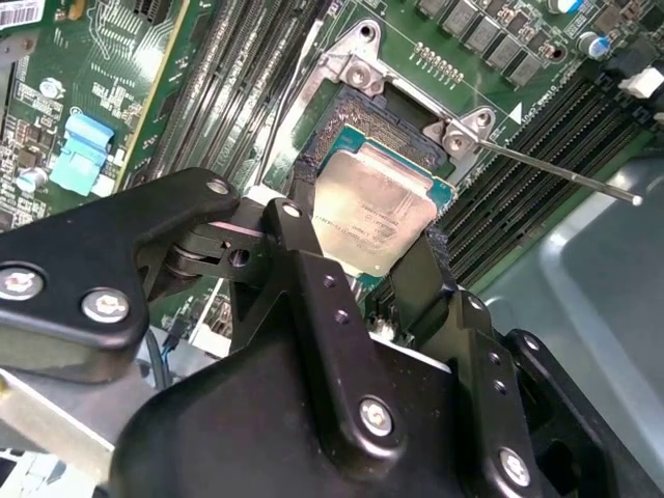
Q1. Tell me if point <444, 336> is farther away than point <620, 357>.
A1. no

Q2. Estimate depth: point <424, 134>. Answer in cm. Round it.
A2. 16

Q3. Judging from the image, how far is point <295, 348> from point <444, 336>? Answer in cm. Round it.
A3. 5

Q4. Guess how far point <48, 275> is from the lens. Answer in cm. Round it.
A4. 6

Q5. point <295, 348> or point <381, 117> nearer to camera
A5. point <295, 348>

